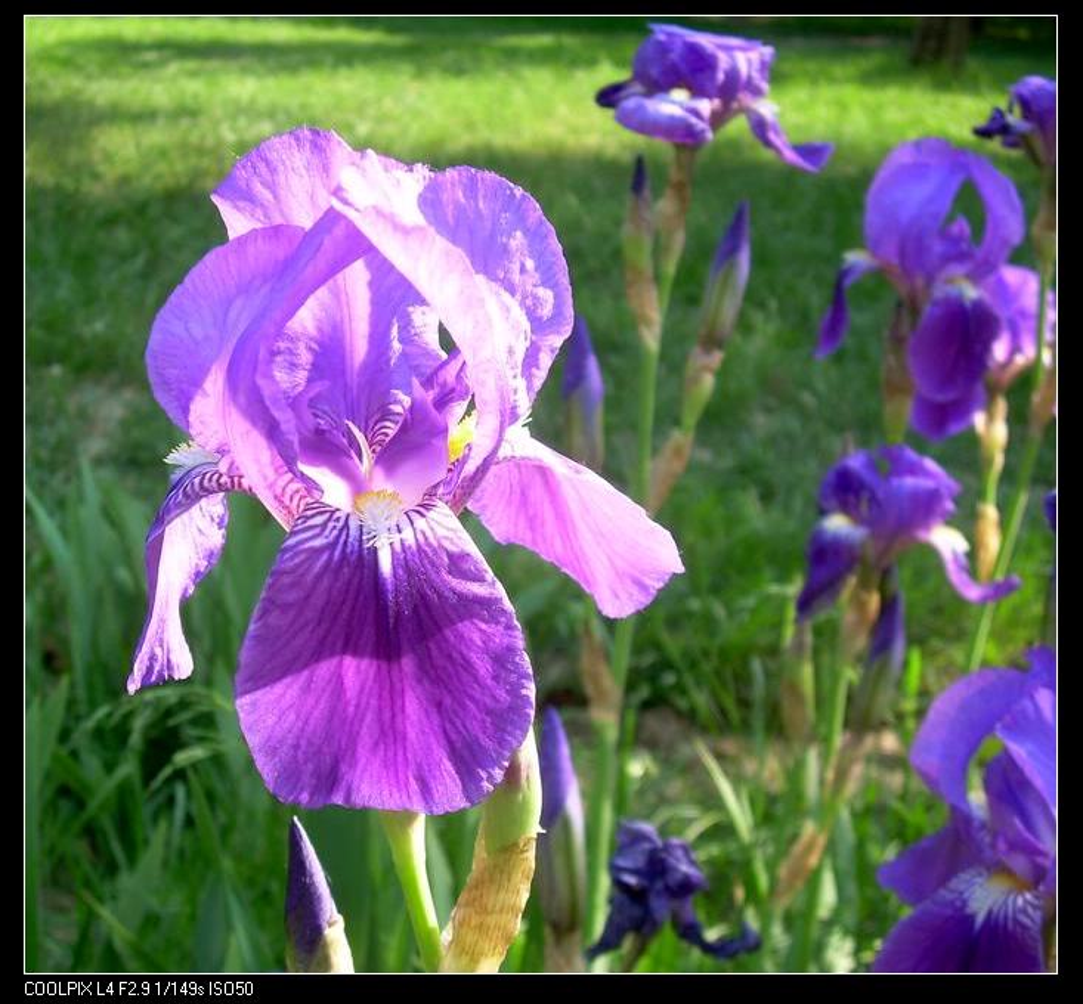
> I'd like the distance from the camera to the purple iris flower at pixel (x=377, y=465).
around 49 cm
> How far does the camera sit from the spot at pixel (x=504, y=276)?
around 48 cm
> What distance is the upright iris standard petal at pixel (x=473, y=276) from the camera at?
around 46 cm
> What depth does the camera see the spot at pixel (x=374, y=219) at?
around 45 cm
> What's the z-distance of the spot at pixel (x=294, y=386) from the camera?
around 48 cm
> What is the distance between the camera and the spot at pixel (x=303, y=730)?
around 45 cm
> Please compute the straight-line distance between the purple iris flower at pixel (x=377, y=465) and the upright iris standard petal at pixel (x=473, y=276).
around 5 cm
